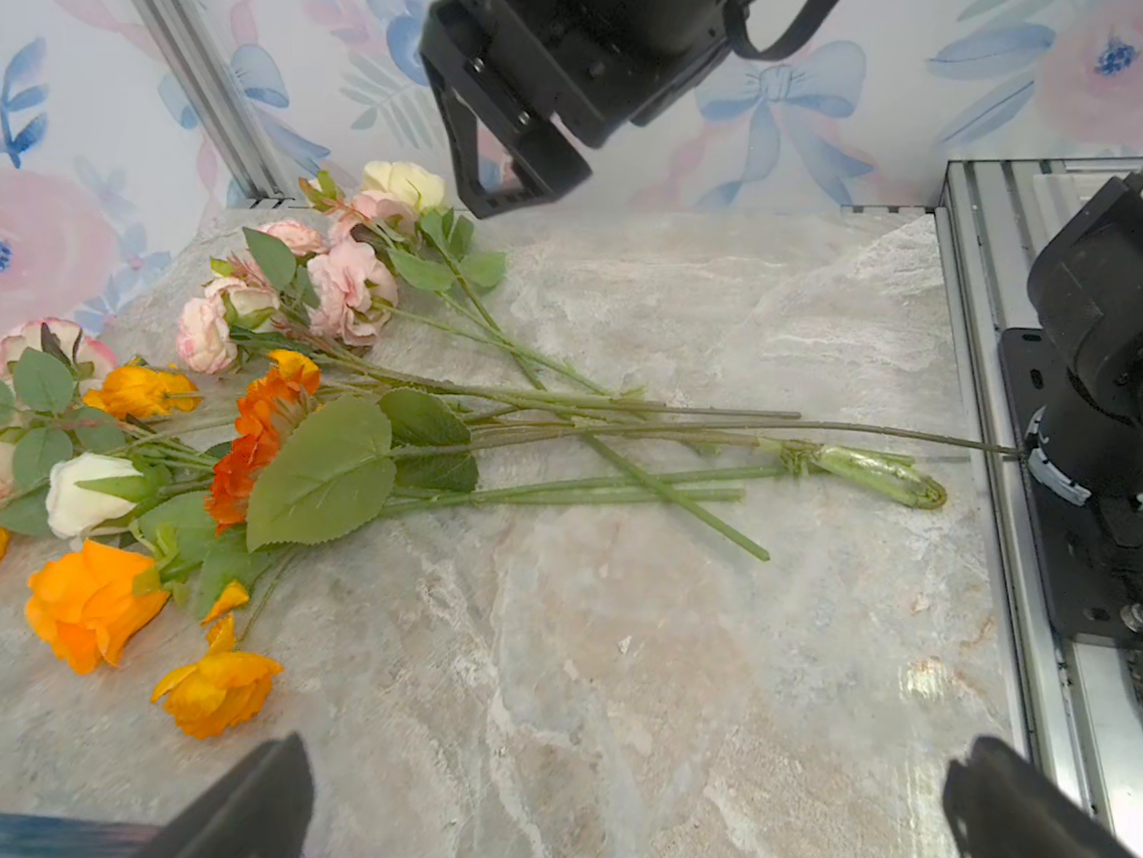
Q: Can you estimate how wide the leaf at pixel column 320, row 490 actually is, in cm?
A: That'd be about 7.2 cm.
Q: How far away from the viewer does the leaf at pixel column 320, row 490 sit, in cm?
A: 36.7 cm.
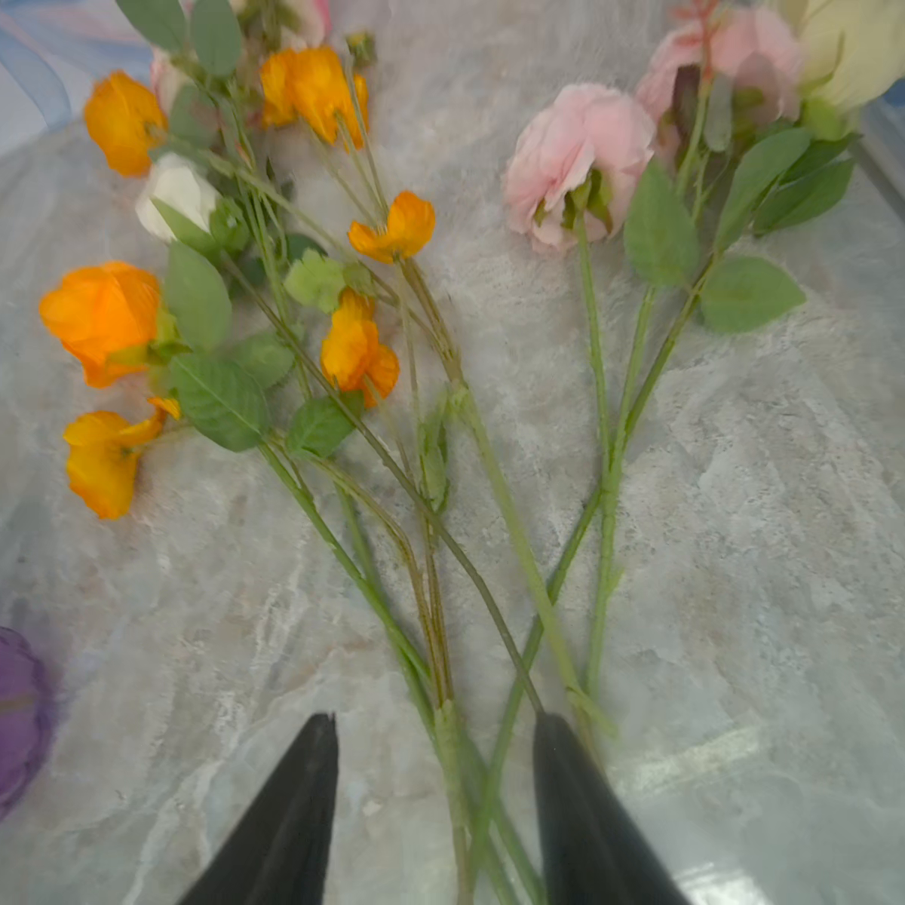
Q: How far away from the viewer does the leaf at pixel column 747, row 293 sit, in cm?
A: 24.1 cm.
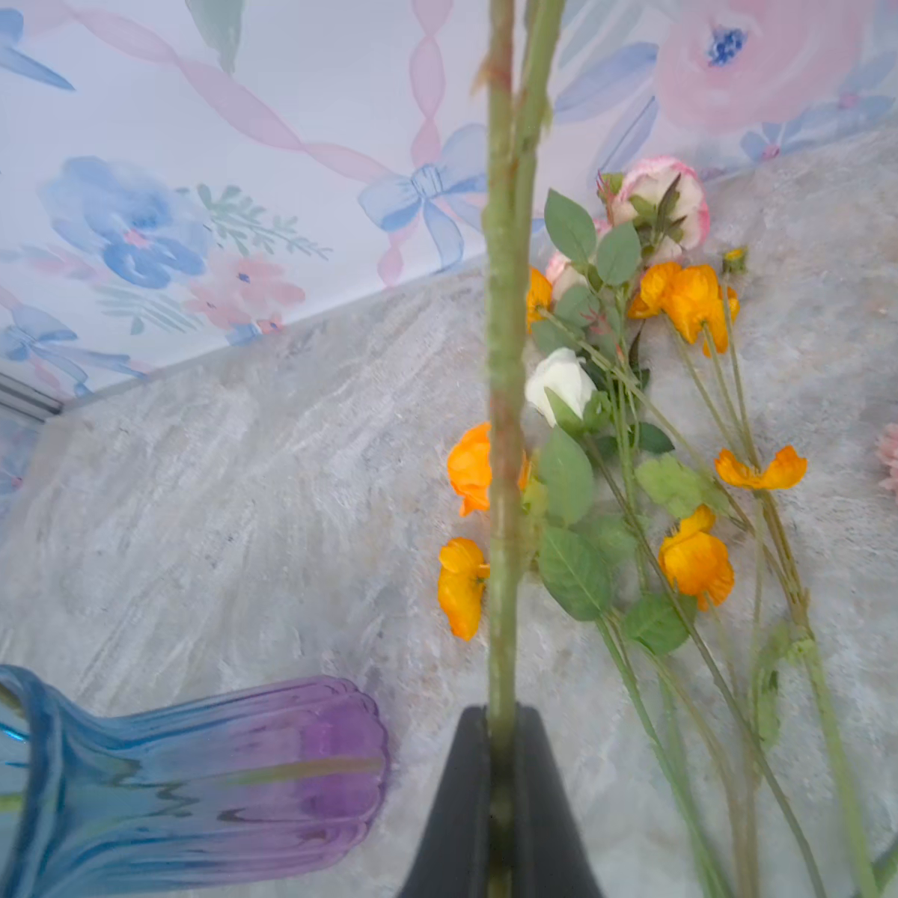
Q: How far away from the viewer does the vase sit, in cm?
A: 24.5 cm.
